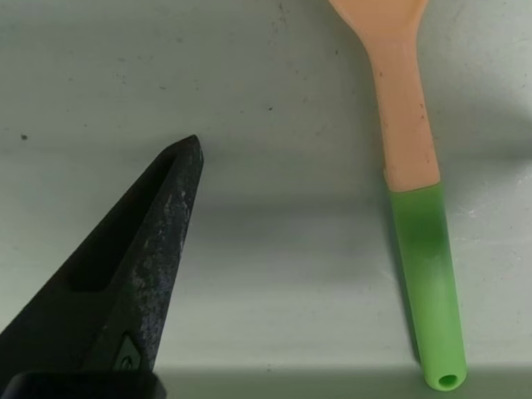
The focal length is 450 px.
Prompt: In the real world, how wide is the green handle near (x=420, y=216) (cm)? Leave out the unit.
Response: 1.4

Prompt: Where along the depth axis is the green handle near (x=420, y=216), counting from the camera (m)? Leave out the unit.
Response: 0.122

